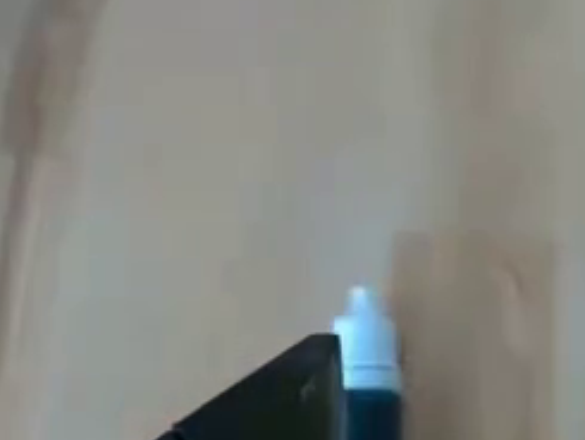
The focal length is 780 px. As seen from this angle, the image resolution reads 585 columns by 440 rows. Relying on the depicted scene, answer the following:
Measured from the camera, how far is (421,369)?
0.638 feet

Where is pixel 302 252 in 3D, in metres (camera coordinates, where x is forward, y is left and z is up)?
(0.208, -0.003, -0.009)

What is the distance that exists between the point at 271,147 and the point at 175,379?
66 millimetres

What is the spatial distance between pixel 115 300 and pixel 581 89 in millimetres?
139

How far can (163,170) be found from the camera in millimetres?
221

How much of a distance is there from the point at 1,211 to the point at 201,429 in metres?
0.165

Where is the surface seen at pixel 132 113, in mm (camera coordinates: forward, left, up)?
(228, 43, 29)

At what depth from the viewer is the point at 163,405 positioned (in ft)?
0.665

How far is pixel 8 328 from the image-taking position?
0.706 feet

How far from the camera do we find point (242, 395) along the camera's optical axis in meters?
0.085

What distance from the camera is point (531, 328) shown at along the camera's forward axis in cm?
19.2

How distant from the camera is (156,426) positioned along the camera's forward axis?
201 mm

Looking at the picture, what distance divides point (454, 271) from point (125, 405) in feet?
0.296

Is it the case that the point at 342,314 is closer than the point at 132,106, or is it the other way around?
the point at 342,314

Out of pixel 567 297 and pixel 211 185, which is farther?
pixel 211 185

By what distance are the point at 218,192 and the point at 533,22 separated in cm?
10.2

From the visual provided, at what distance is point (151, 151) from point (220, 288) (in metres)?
0.044

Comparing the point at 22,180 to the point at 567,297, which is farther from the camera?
the point at 22,180

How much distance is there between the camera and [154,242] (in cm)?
21.6

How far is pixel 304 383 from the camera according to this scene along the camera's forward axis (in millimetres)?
88

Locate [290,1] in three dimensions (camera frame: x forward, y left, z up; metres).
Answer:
(0.231, 0.000, 0.064)
